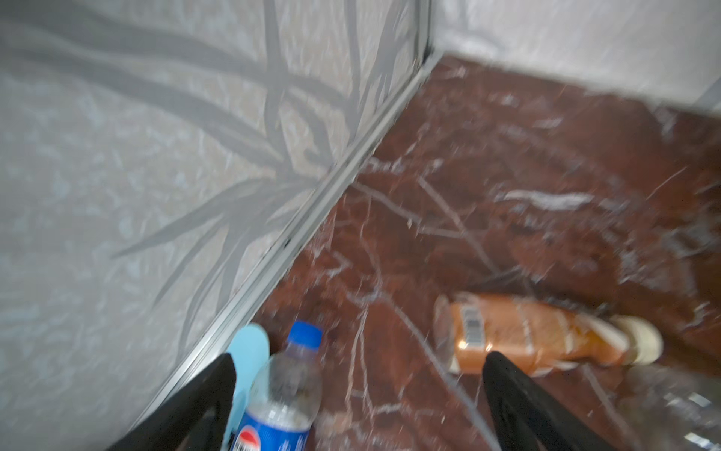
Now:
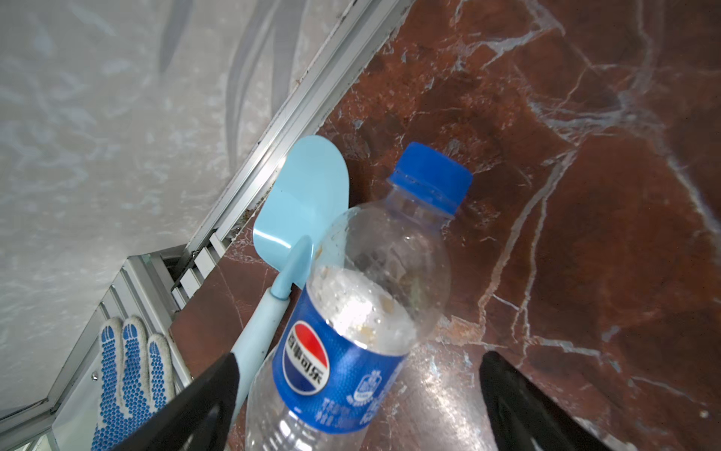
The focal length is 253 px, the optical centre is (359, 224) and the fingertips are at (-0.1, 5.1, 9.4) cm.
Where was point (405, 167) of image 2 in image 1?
[292, 332]
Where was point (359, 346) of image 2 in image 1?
[278, 429]
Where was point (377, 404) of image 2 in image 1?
out of view
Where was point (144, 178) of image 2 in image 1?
[109, 380]
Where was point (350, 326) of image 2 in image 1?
[271, 417]
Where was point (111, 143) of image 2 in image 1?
[101, 356]
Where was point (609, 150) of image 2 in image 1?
[377, 308]
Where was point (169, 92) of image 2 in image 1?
[154, 314]
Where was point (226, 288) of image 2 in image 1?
out of view
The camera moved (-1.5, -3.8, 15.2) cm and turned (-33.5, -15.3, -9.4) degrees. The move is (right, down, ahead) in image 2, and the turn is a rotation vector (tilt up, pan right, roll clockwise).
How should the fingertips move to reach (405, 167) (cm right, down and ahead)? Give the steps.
In image 1: (292, 332)
Lens distortion: small
Corrected for the turn = (292, 332) rotated by (33.5, 15.3, 9.4) degrees = (361, 171)
Disparity in x = 361 − 405 = -44 px
Pixels from centre = 361 − 359 = 2 px
Depth = (focal length × move right − pixels from centre × move ahead) ÷ disparity = (253 × (-1.5) − 2 × 15.2) ÷ (-44) = (-379.5 − 30.4) ÷ (-44) = -409.9 ÷ (-44) = 9.3 cm
Right of the camera ≈ 1.7 cm
Down from the camera ≈ -1.9 cm
From the fingertips = (right, down, depth) − fingertips = (1.7, -1.9, 9.3) − (-0.1, 5.1, 9.4) = (1.8, -7.0, -0.1) cm
If I closed now, would that point be between the fingertips? no
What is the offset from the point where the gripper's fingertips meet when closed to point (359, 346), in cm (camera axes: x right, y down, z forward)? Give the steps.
In image 1: (278, 429)
Lens distortion: small, but non-square pixels can throw off triangulation
Depth ≈ 9.5 cm
Right of the camera ≈ 0.0 cm
Down from the camera ≈ 4.3 cm
From the fingertips = (right, down, depth) − fingertips = (0.0, 4.3, 9.5) − (-0.1, 5.1, 9.4) = (0.1, -0.8, 0.1) cm
If I closed now, would that point be between the fingertips? yes
